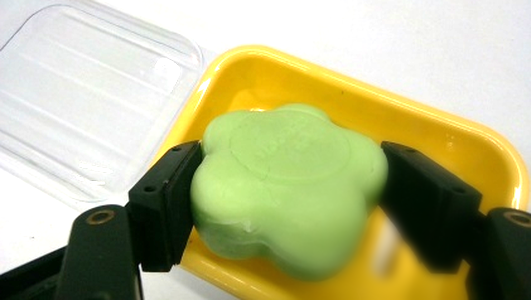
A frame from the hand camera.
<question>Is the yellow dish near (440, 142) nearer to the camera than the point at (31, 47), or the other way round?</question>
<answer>the yellow dish near (440, 142)</answer>
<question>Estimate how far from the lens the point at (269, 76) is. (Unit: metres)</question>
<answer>0.123 meters</answer>
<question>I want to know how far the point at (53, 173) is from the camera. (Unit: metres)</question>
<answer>0.142 meters</answer>
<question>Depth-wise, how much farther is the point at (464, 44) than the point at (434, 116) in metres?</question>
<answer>0.050 meters</answer>
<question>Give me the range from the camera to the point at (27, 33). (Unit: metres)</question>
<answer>0.169 meters</answer>
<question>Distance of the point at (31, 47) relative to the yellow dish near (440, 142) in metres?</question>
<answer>0.229 meters</answer>
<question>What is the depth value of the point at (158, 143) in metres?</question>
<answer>0.144 meters</answer>
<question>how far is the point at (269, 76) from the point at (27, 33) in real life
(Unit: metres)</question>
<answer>0.162 meters</answer>
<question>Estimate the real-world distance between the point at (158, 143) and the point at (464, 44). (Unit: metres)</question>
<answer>0.180 meters</answer>
